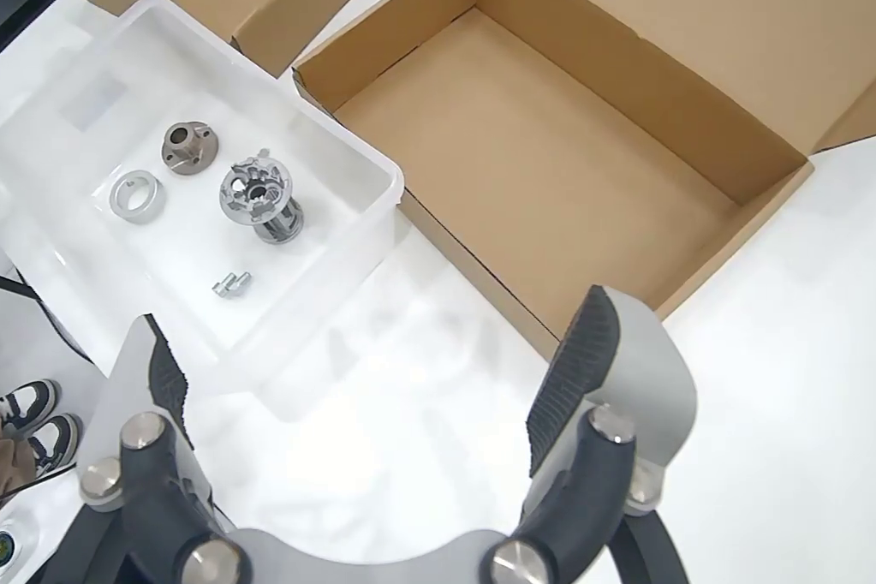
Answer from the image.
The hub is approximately 5 centimeters in width.
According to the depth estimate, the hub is 38 centimeters from the camera.
